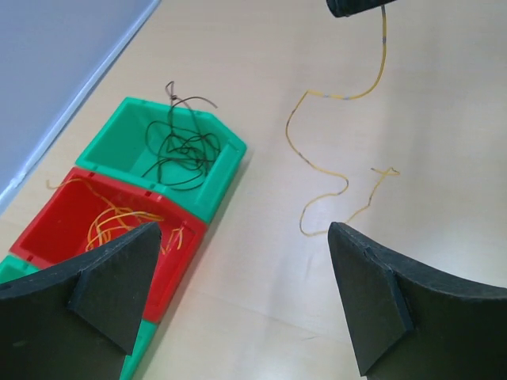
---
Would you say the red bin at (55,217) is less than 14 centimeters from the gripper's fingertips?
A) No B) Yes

A)

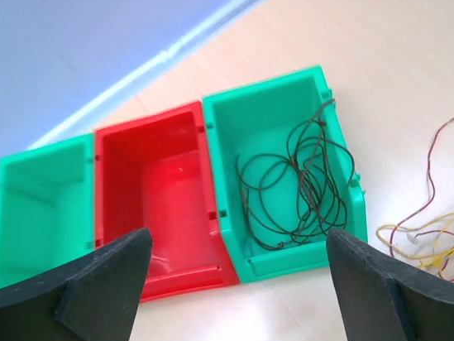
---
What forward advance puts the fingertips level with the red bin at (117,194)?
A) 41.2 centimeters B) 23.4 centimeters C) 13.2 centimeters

C)

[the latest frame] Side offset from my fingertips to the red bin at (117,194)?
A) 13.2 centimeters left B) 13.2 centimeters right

A)

